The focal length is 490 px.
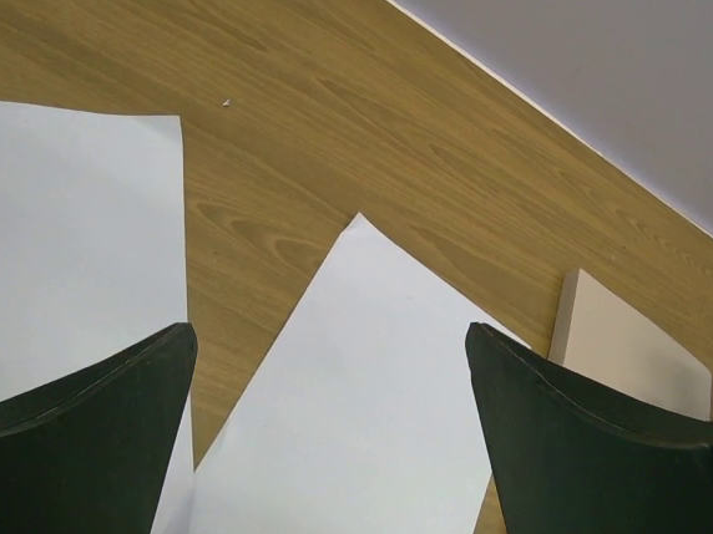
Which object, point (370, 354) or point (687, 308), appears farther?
point (687, 308)

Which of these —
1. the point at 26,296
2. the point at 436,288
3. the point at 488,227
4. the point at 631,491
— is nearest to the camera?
the point at 631,491

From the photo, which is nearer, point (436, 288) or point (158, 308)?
point (158, 308)

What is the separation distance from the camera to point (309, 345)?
1.186ft

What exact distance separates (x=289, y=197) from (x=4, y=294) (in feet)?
0.67

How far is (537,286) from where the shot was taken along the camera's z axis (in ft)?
1.58

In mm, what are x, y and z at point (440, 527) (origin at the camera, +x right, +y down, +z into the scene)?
(63, 196, 363)

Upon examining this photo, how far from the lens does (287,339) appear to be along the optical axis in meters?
0.36

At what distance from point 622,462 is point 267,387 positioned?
0.30m

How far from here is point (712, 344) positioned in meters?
0.58

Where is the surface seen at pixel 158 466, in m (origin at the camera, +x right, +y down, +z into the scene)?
(-0.050, 0.050, 0.120)

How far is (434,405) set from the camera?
393 millimetres

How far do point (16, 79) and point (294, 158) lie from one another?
200 millimetres

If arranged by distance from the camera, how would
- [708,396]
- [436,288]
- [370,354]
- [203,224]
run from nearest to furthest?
[203,224], [370,354], [436,288], [708,396]

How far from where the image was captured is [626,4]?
457 millimetres

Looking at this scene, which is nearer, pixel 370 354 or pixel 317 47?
pixel 370 354

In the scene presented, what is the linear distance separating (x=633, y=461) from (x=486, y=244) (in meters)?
0.42

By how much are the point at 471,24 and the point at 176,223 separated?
0.38 meters

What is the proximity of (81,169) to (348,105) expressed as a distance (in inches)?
9.12

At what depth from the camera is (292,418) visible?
0.34 meters

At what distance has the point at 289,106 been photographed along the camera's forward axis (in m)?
0.42

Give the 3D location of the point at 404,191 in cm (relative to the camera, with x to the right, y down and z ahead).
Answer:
(4.4, -6.9, 44.6)

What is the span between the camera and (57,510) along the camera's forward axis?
79 millimetres
